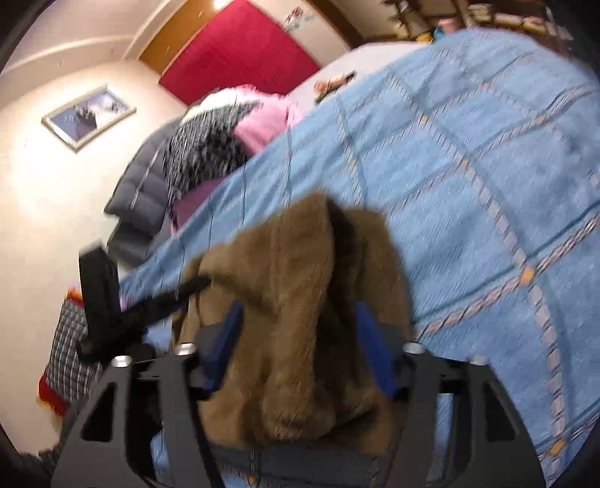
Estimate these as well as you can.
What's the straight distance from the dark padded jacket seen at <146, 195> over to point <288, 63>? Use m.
roughly 2.541 m
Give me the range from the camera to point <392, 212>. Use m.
roughly 0.230 m
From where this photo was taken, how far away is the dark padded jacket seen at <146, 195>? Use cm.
roughly 134.3 cm
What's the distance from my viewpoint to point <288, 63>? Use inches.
roughly 94.5 in
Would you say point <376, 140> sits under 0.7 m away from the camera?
yes
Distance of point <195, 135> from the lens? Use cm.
roughly 94.0 cm
